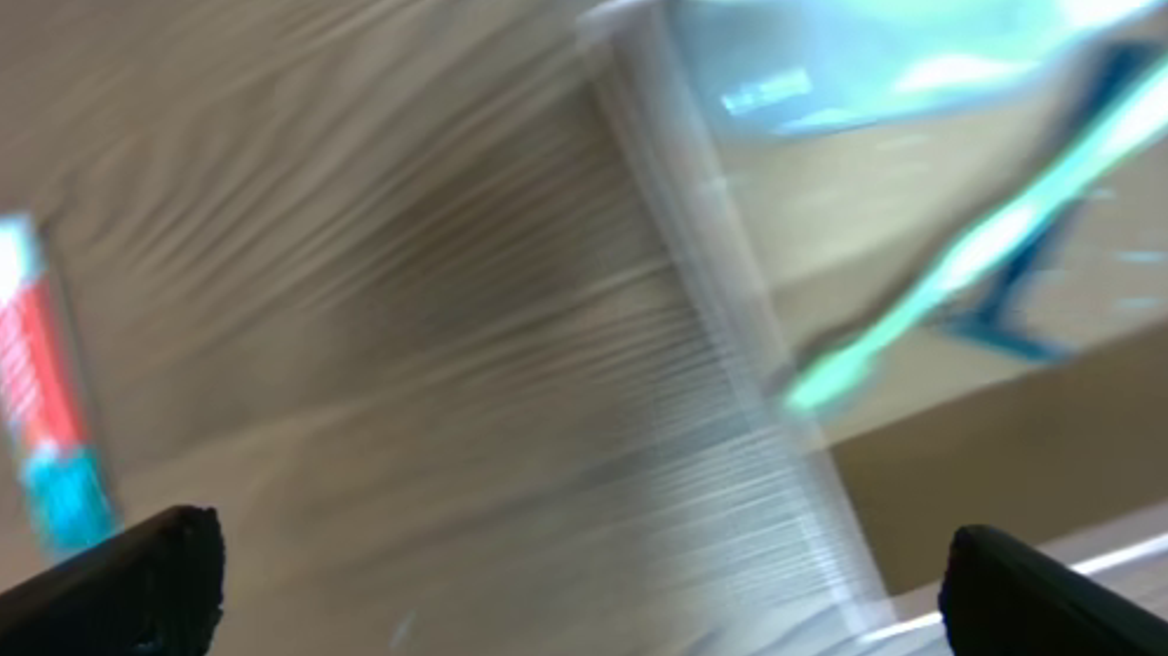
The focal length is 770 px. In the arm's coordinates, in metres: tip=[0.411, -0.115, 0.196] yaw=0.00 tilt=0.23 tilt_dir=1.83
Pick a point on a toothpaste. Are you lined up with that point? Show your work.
Toothpaste: at (3, 276)
Going straight down, the gripper lands at: (608, 247)
Gap right in the image ≈ -0.236 m
Gap up in the image ≈ -0.014 m
Image right, in the arm's axes = (cos(yaw), sin(yaw)) = (cos(0.00), sin(0.00)) = (1.000, 0.000)
Image up, in the arm's axes = (-sin(yaw), cos(yaw)) = (0.000, 1.000)
Move = gap right × image right + gap up × image up = -0.236 × (1.000, 0.000) + (-0.014) × (0.000, 1.000) = (-0.236, -0.014) m
Goal = tip + move = (0.411, -0.115) + (-0.236, -0.014) = (0.175, -0.129) m
Length of the move = √((-0.236)² + (-0.014)²) = 0.236 m
Lined up (within 0.02 m)? 0.236 ≥ 0.02, so no
